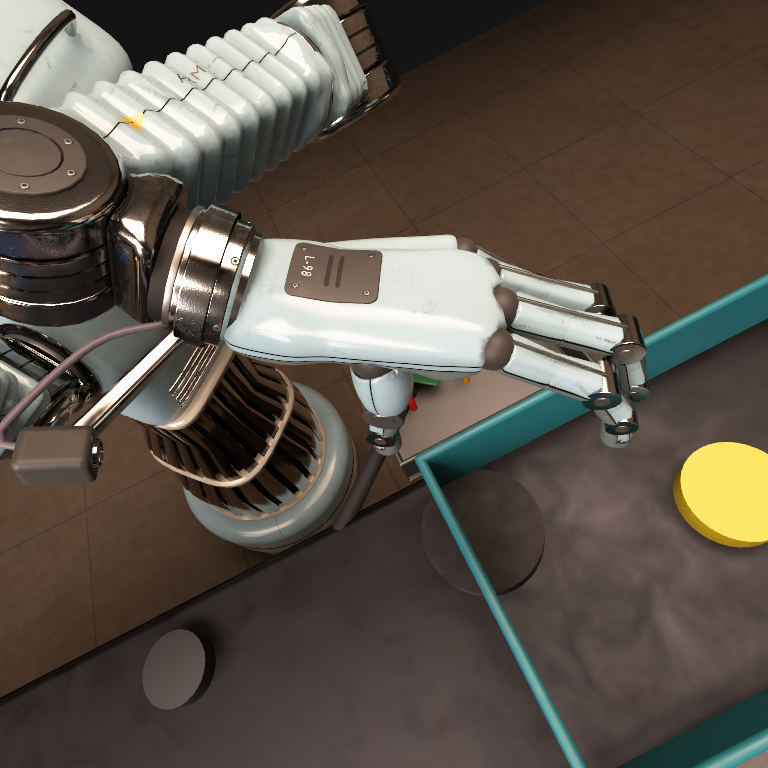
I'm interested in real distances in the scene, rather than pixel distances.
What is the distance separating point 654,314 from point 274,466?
4.034ft

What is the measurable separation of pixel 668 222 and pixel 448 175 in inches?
33.73

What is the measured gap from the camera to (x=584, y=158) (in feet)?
6.197

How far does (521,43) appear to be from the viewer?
2351 millimetres

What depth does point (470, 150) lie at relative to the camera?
2070 millimetres

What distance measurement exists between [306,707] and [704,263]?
5.509 ft

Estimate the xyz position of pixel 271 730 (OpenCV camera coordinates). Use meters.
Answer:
(-0.116, 0.357, 0.500)

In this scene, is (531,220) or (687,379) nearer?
(687,379)

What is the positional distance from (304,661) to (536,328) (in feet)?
1.547

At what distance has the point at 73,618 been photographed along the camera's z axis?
1485mm

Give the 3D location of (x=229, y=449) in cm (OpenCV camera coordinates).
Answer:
(-29.9, 12.7, 93.9)

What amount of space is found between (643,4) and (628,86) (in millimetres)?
615

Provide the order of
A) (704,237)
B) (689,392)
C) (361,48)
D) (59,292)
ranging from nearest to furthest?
(59,292)
(361,48)
(689,392)
(704,237)

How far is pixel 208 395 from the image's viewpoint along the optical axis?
811 mm

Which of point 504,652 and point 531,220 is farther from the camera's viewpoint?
point 531,220

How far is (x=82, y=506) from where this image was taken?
1675mm

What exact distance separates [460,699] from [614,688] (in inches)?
5.65

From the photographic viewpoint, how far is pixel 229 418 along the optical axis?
2.977 ft

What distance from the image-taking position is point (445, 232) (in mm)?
1879

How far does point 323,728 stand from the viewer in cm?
49.0

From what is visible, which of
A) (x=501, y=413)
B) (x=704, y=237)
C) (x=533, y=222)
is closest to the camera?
(x=501, y=413)

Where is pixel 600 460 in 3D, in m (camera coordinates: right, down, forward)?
(0.245, 0.087, 0.550)
